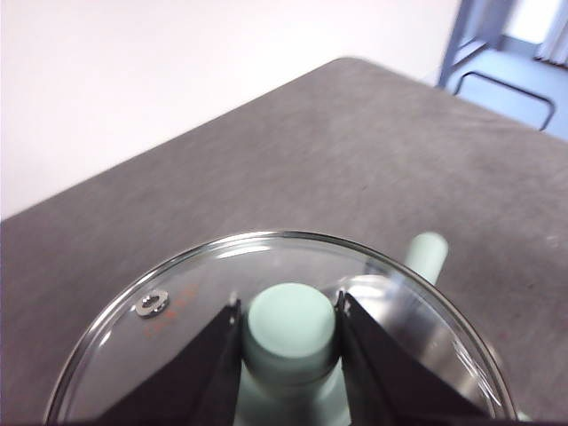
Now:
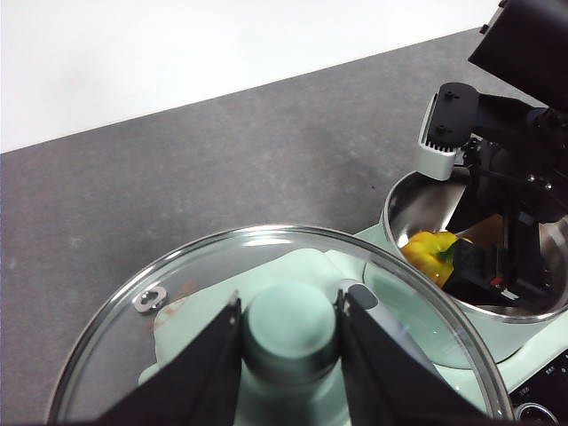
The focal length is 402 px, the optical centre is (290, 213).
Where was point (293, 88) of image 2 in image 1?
[146, 165]
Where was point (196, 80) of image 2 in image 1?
[12, 185]
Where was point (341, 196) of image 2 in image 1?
hidden
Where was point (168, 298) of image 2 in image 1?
moved
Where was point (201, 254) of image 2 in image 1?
moved
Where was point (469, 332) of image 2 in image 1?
moved
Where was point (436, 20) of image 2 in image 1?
[292, 60]
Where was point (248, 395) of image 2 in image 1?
moved
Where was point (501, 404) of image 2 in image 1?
moved
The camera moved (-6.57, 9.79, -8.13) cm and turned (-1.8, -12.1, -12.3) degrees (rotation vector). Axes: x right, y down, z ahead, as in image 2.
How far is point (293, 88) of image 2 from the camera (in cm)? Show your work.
Match in image 1: (146, 165)
Lens distortion: small
With the camera's turn undone = (146, 165) rotated by (1.8, 12.1, 12.3) degrees = (249, 135)
Shift in y = 135 − 88 = 47 px
Pixels from centre = 135 − 213 = -78 px
Depth = (focal length × move down − pixels from centre × move ahead) / shift = (402 × 9.79 − (-78) × (-8.13)) / 47 = (3935.58 − 634.14) / 47 = 3301.44 / 47 = 70.2 cm
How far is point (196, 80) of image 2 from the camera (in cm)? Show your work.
Match in image 1: (12, 185)
Lens distortion: small
With the camera's turn undone = (12, 185) rotated by (1.8, 12.1, 12.3) degrees = (133, 132)
Shift in x = 133 − 196 = -63 px
Pixels from centre = 133 − 290 = -157 px
Depth = (focal length × move right − pixels from centre × move ahead) / shift = (402 × (-6.57) − (-157) × (-8.13)) / (-63) = (-2641.14 − 1276.41) / (-63) = -3917.55 / (-63) = 62.2 cm
